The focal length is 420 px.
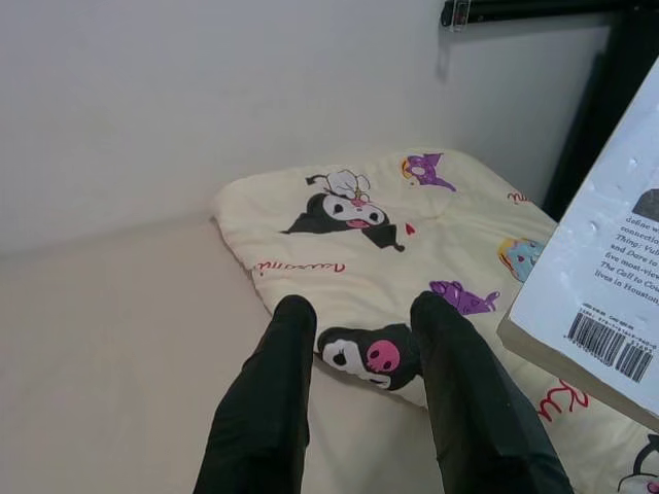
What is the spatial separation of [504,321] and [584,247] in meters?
0.043

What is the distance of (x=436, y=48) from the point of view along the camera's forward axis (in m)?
0.902

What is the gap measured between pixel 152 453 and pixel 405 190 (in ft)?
2.105

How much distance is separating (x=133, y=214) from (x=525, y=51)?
960 mm

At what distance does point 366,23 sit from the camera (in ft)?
2.667

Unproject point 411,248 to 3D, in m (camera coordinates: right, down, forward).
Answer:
(0.133, 0.005, 0.723)

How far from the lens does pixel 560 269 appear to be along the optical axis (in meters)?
0.167

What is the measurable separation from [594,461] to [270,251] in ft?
1.663

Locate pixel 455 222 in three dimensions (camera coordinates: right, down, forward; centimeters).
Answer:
(23.5, -4.5, 81.2)

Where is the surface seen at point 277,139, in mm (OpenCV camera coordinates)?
(-115, -216, 851)

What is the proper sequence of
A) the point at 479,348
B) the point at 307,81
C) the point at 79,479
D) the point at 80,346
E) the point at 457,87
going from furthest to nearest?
1. the point at 457,87
2. the point at 307,81
3. the point at 80,346
4. the point at 79,479
5. the point at 479,348

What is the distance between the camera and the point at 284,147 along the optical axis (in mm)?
867

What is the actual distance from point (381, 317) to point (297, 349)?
496mm

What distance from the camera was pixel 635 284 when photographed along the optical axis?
0.509 ft

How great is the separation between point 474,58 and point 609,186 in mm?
904

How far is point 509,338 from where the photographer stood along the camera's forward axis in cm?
17.4

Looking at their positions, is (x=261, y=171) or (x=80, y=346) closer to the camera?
(x=80, y=346)

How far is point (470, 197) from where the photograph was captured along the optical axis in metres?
0.887

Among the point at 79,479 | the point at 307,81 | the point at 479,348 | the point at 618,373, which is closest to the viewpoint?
the point at 479,348

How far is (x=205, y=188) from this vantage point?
33.02 inches

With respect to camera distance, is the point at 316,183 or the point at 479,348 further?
the point at 316,183

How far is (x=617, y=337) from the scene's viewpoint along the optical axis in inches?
5.99

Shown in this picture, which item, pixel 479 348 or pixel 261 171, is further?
pixel 261 171
